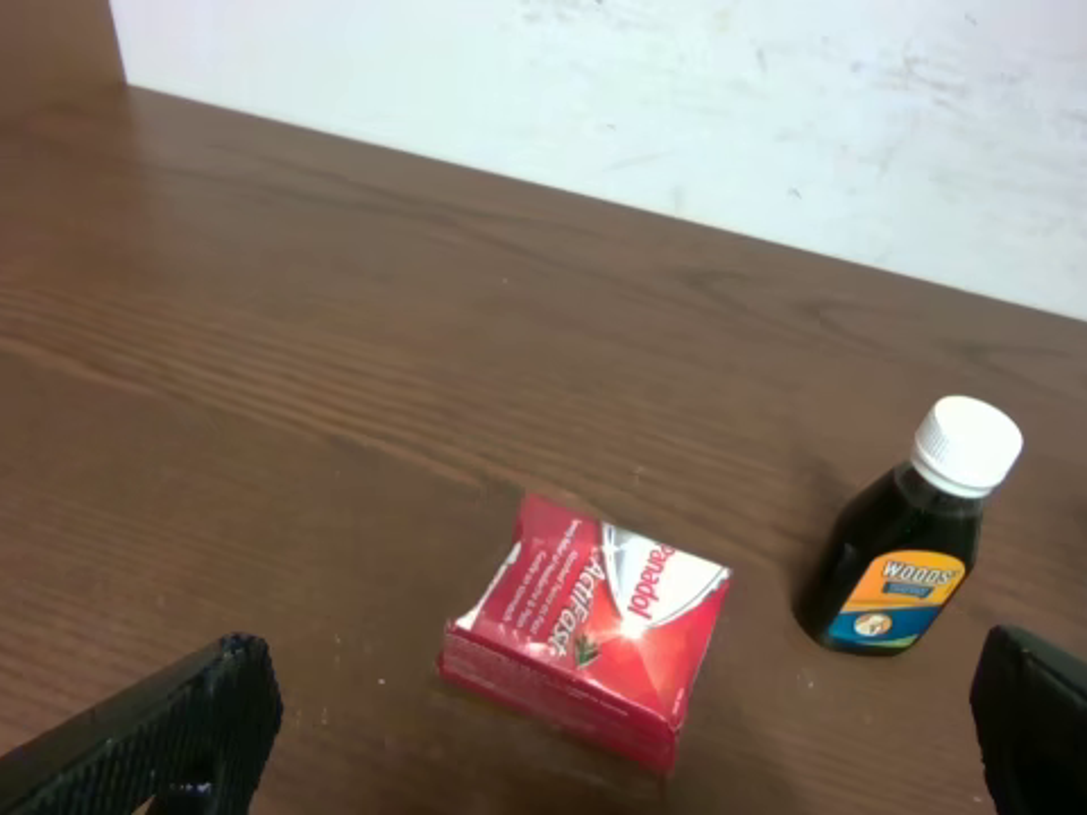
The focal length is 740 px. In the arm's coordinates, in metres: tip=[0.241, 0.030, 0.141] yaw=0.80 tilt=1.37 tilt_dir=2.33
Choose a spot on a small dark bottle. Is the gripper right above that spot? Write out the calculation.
Small dark bottle: at (891, 573)
Going straight down, the gripper lands: below the image
Gap right in the image ≈ 0.125 m
Gap up in the image ≈ 0.120 m
Image right, in the arm's axes = (cos(yaw), sin(yaw)) = (cos(0.80), sin(0.80)) = (0.697, 0.717)
Image up, in the arm's axes = (-sin(yaw), cos(yaw)) = (-0.717, 0.697)
Move = gap right × image right + gap up × image up = 0.125 × (0.697, 0.717) + 0.120 × (-0.717, 0.697) = (0.001, 0.173) m
Goal = tip + move = (0.241, 0.030) + (0.001, 0.173) = (0.242, 0.203) m
Distance to move = √(0.001² + 0.173²) = 0.173 m
Lined up (within 0.02 m)? 0.173 ≥ 0.02, so no
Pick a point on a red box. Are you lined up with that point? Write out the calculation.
Red box: at (580, 641)
Going straight down, the gripper lands: below the image
Gap right in the image ≈ 0.015 m
Gap up in the image ≈ 0.090 m
Image right, in the arm's axes = (cos(yaw), sin(yaw)) = (cos(0.80), sin(0.80)) = (0.697, 0.717)
Image up, in the arm's axes = (-sin(yaw), cos(yaw)) = (-0.717, 0.697)
Move = gap right × image right + gap up × image up = 0.015 × (0.697, 0.717) + 0.090 × (-0.717, 0.697) = (-0.054, 0.073) m
Goal = tip + move = (0.241, 0.030) + (-0.054, 0.073) = (0.187, 0.103) m
Distance to move = √((-0.054)² + 0.073²) = 0.091 m
Lined up (within 0.02 m)? 0.091 ≥ 0.02, so no
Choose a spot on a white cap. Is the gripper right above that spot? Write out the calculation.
White cap: at (968, 440)
Going straight down, the gripper lands: below the image
Gap right in the image ≈ 0.126 m
Gap up in the image ≈ 0.125 m
Image right, in the arm's axes = (cos(yaw), sin(yaw)) = (cos(0.80), sin(0.80)) = (0.697, 0.717)
Image up, in the arm's axes = (-sin(yaw), cos(yaw)) = (-0.717, 0.697)
Move = gap right × image right + gap up × image up = 0.126 × (0.697, 0.717) + 0.125 × (-0.717, 0.697) = (-0.002, 0.177) m
Goal = tip + move = (0.241, 0.030) + (-0.002, 0.177) = (0.239, 0.207) m
Distance to move = √((-0.002)² + 0.177²) = 0.177 m
Lined up (within 0.02 m)? 0.177 ≥ 0.02, so no
